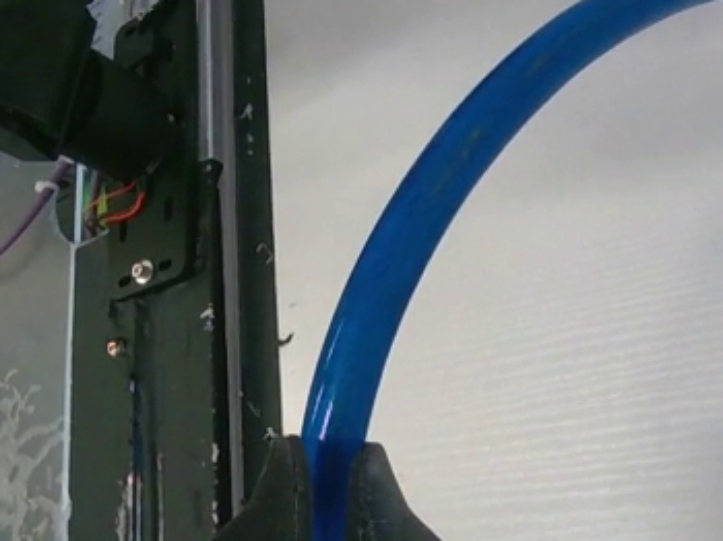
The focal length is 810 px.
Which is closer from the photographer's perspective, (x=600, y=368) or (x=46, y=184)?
(x=600, y=368)

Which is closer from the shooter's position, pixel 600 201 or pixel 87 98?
pixel 600 201

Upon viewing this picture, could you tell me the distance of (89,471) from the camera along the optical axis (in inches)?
18.23

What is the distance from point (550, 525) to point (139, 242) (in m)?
0.30

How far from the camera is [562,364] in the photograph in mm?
324

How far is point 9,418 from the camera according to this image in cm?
52.8

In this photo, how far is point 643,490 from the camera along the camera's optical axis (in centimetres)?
29.2

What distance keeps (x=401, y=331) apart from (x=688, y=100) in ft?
0.50

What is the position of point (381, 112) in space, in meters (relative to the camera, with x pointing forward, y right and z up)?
(0.418, 0.010, 0.078)

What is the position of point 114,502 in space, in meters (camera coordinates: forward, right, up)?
(0.444, -0.140, -0.132)

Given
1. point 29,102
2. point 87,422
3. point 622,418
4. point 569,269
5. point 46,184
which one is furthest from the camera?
point 46,184

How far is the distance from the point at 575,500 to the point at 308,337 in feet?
0.51

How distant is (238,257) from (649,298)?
0.23 metres

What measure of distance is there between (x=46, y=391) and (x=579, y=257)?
0.35 m

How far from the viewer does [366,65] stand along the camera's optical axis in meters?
0.43

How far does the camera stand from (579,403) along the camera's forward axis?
0.32m

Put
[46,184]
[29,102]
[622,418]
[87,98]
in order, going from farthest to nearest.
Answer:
1. [46,184]
2. [87,98]
3. [29,102]
4. [622,418]

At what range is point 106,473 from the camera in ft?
1.49

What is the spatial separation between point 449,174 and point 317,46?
1.072 feet

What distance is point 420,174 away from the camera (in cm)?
15.3

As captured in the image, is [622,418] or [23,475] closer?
[622,418]

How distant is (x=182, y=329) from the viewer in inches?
17.92

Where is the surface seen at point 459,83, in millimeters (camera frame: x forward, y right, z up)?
(396, 46, 87)
